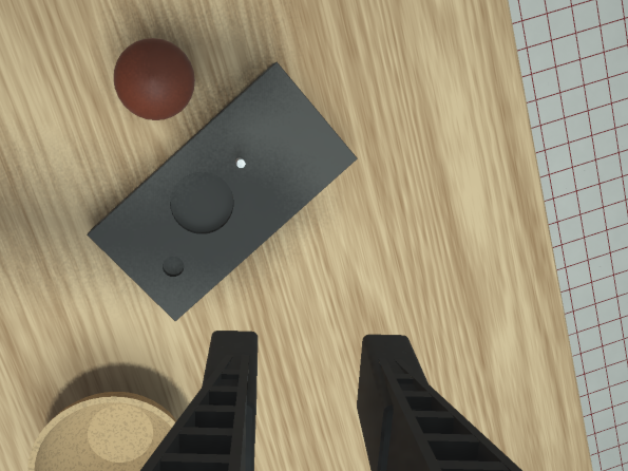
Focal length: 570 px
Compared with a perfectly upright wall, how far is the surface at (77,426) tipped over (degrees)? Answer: 39 degrees
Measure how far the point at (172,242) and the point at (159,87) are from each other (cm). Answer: 8.3 cm
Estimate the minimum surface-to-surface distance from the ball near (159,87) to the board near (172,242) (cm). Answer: 1.4 cm
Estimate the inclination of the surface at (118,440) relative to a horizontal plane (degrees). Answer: 0 degrees
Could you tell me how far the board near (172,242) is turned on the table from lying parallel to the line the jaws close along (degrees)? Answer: 43 degrees
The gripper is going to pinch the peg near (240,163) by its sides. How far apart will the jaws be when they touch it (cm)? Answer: 0.4 cm
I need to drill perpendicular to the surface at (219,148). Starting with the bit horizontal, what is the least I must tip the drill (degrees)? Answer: 90 degrees
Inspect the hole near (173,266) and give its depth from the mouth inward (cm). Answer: 0.4 cm
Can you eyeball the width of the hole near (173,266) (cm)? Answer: 1.1 cm
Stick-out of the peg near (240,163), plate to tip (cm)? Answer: 1.0 cm
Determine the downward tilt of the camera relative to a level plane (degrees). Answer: 72 degrees
